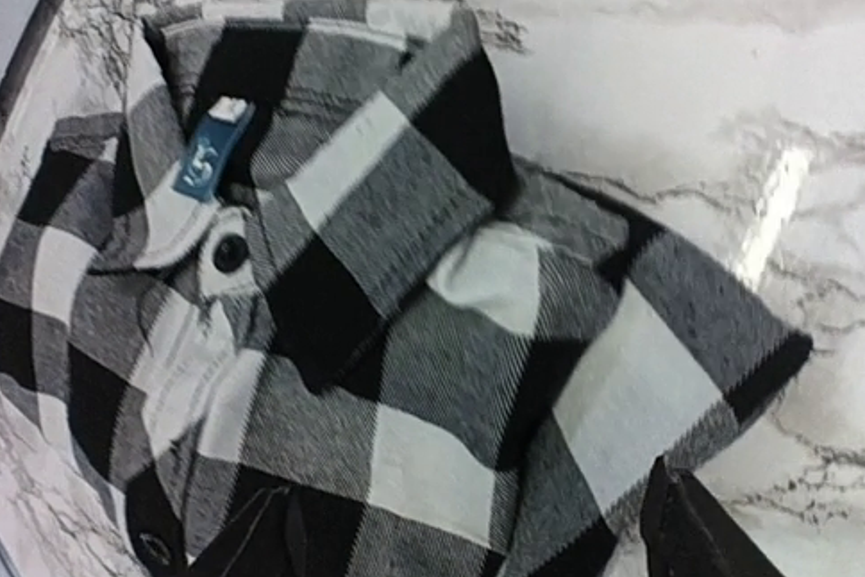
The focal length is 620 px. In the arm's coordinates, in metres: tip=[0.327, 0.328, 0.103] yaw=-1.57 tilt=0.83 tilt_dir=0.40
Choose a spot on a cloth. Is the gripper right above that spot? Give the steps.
Cloth: at (404, 329)
Spot straight below the gripper: (541, 477)
Error right in the image ≈ -0.029 m
Error up in the image ≈ 0.038 m
Image right, in the arm's axes = (cos(yaw), sin(yaw)) = (cos(-1.57), sin(-1.57)) = (0.001, -1.000)
Image up, in the arm's axes = (-sin(yaw), cos(yaw)) = (1.000, 0.001)
Move = error right × image right + error up × image up = -0.029 × (0.001, -1.000) + 0.038 × (1.000, 0.001) = (0.038, 0.029) m
Target = tip + move = (0.327, 0.328) + (0.038, 0.029) = (0.365, 0.357) m
Distance to move = √(0.038² + 0.029²) = 0.048 m
Lined up (within 0.02 m)? 0.048 ≥ 0.02, so no
